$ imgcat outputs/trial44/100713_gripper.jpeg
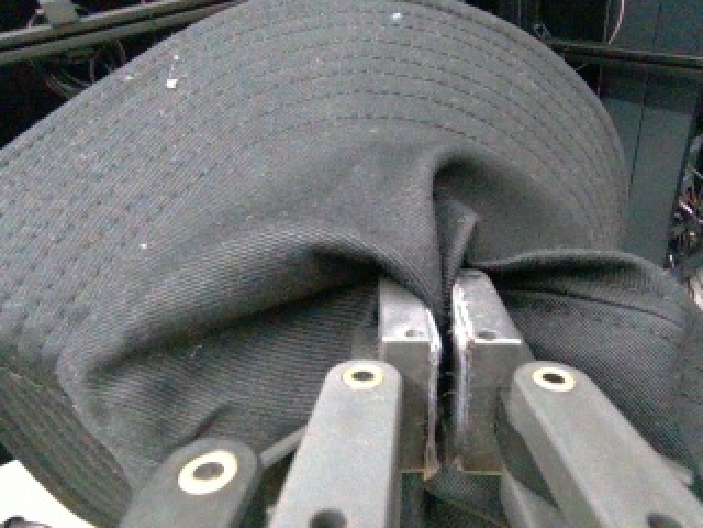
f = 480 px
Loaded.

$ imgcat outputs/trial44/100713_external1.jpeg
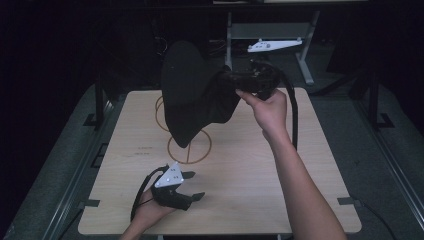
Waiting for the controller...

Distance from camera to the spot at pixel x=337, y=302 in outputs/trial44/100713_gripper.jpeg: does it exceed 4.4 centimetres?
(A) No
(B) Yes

B

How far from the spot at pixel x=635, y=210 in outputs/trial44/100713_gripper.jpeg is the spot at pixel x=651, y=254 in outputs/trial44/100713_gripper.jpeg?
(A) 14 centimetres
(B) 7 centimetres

A

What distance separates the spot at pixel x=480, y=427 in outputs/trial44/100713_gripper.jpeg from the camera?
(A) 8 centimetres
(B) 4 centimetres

A

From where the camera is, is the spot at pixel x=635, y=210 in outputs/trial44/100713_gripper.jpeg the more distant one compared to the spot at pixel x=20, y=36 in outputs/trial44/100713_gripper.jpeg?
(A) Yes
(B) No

A

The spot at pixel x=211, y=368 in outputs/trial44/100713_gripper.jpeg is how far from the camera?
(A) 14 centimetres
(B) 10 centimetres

B

